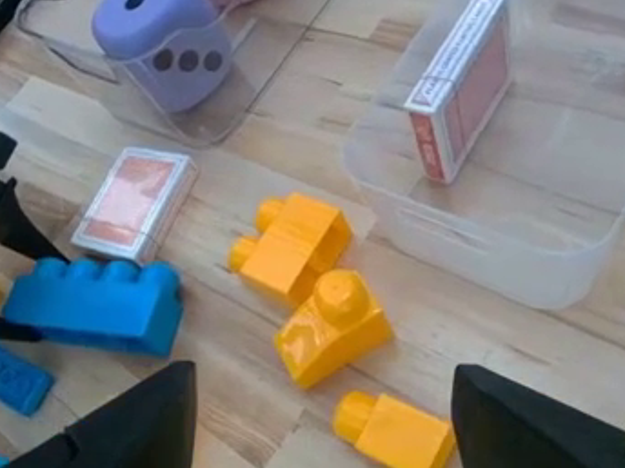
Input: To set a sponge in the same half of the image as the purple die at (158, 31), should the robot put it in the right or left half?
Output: left
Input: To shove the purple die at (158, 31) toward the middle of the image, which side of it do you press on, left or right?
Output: left
